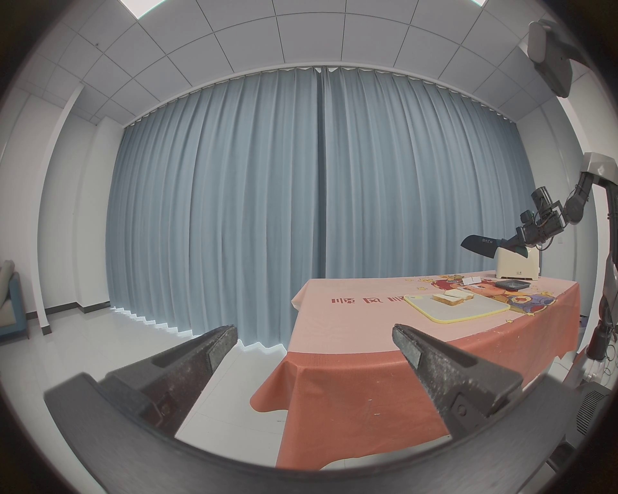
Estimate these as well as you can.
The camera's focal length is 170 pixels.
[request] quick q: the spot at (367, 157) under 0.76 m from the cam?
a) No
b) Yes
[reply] a
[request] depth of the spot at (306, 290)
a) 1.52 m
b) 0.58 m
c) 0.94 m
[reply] b
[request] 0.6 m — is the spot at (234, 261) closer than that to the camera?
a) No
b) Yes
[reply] a
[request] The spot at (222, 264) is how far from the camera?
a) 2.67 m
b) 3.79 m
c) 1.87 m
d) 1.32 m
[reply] d
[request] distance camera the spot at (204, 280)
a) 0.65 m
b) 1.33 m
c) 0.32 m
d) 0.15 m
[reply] b
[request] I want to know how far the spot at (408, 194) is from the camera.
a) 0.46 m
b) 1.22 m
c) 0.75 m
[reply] b
